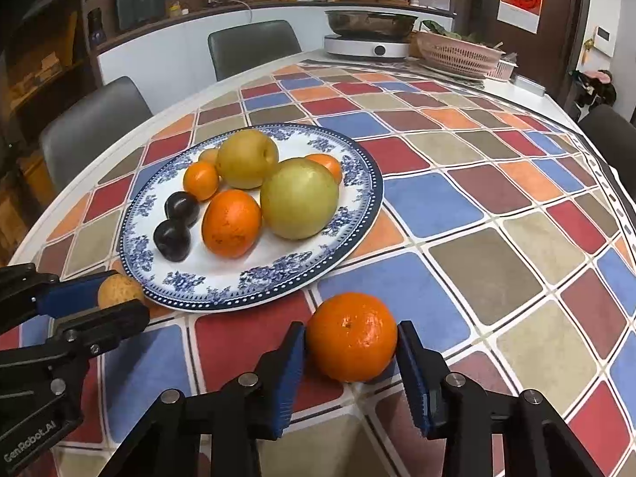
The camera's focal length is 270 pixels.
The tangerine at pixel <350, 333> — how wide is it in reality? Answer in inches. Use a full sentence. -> The physical width of the tangerine at pixel <350, 333> comes out to 1.5 inches.
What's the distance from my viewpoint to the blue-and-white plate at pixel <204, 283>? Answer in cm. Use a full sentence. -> The distance from the camera to the blue-and-white plate at pixel <204, 283> is 14.1 centimetres.
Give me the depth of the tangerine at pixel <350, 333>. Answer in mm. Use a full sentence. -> The camera sees the tangerine at pixel <350, 333> at a depth of 104 millimetres.
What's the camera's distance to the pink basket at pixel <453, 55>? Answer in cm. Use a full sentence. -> The pink basket at pixel <453, 55> appears at a camera distance of 47.5 centimetres.
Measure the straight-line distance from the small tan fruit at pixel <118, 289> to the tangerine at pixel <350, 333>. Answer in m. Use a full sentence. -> distance from the small tan fruit at pixel <118, 289> to the tangerine at pixel <350, 333> is roughly 0.118 metres
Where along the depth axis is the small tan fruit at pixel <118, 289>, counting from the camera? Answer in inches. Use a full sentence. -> The depth of the small tan fruit at pixel <118, 289> is 3.9 inches.
